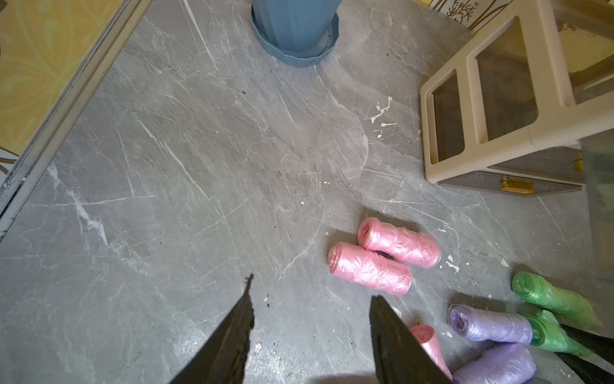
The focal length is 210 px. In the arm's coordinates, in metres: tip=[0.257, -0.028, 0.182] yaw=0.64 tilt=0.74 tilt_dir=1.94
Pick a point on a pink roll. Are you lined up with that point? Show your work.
Pink roll: pixel (355, 264)
Going straight down, the gripper lands at: (274, 266)
Error right in the picture ≈ 0.090 m
Error up in the picture ≈ 0.003 m
Picture right, in the arm's axes = (cos(yaw), sin(yaw)) = (cos(0.64), sin(0.64)) = (0.802, 0.597)
Picture up, in the arm's axes = (-sin(yaw), cos(yaw)) = (-0.597, 0.802)
Move = error right × picture right + error up × picture up = 0.090 × (0.802, 0.597) + 0.003 × (-0.597, 0.802) = (0.070, 0.056) m
Target = tip + move = (0.257, -0.028) + (0.070, 0.056) = (0.327, 0.028) m
Distance to move = √(0.070² + 0.056²) = 0.090 m
Lined up (within 0.02 m)? 0.090 ≥ 0.02, so no
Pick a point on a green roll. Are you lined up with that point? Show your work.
Green roll: pixel (536, 291)
Going straight down, the gripper lands at: (274, 266)
Error right in the picture ≈ 0.364 m
Error up in the picture ≈ -0.037 m
Picture right, in the arm's axes = (cos(yaw), sin(yaw)) = (cos(0.64), sin(0.64)) = (0.802, 0.597)
Picture up, in the arm's axes = (-sin(yaw), cos(yaw)) = (-0.597, 0.802)
Move = error right × picture right + error up × picture up = 0.364 × (0.802, 0.597) + (-0.037) × (-0.597, 0.802) = (0.314, 0.188) m
Target = tip + move = (0.257, -0.028) + (0.314, 0.188) = (0.571, 0.160) m
Distance to move = √(0.314² + 0.188²) = 0.366 m
Lined up (within 0.02 m)? 0.366 ≥ 0.02, so no
